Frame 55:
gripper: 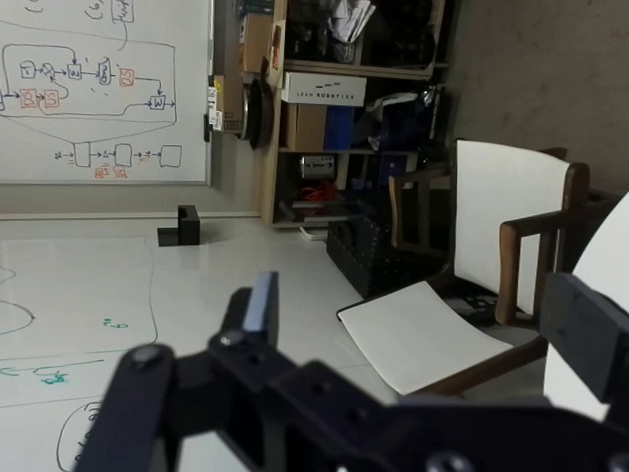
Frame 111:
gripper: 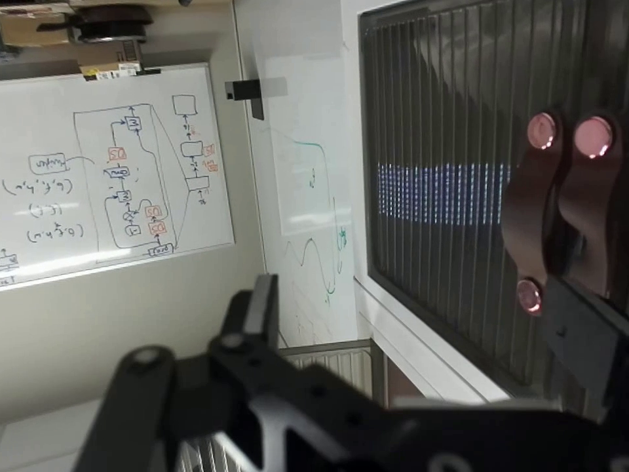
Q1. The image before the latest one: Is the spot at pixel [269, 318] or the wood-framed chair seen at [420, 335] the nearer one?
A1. Between the spot at pixel [269, 318] and the wood-framed chair seen at [420, 335], the one more in the foreground is the spot at pixel [269, 318].

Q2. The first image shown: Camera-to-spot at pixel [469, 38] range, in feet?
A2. Relative to the camera, the spot at pixel [469, 38] sits at a depth of 7.4 ft.

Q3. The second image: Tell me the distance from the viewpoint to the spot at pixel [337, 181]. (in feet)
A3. The spot at pixel [337, 181] lies at roughly 4.6 ft from the camera.

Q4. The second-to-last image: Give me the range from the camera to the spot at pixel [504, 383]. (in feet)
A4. The estimated depth of the spot at pixel [504, 383] from the camera is 4.3 ft.

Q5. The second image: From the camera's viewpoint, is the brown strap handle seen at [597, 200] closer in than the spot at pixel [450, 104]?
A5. Yes

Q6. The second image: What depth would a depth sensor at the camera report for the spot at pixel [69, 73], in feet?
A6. Relative to the camera, the spot at pixel [69, 73] sits at a depth of 7.4 ft.

